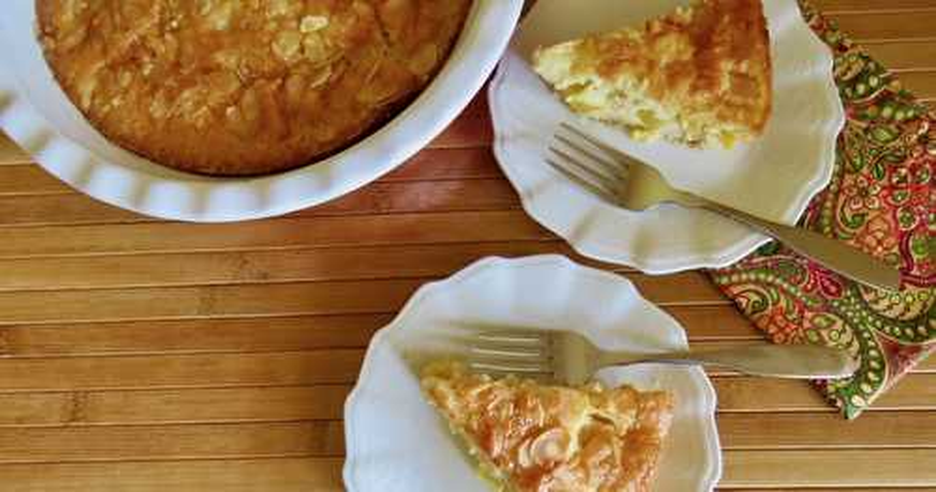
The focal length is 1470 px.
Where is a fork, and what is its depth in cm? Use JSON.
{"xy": [588, 358], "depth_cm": 67.2}
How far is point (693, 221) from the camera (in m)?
0.688
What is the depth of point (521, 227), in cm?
70.9
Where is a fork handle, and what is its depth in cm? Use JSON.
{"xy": [757, 360], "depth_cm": 65.6}
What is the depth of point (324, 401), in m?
0.690
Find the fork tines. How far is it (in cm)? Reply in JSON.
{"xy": [511, 354], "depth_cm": 67.6}
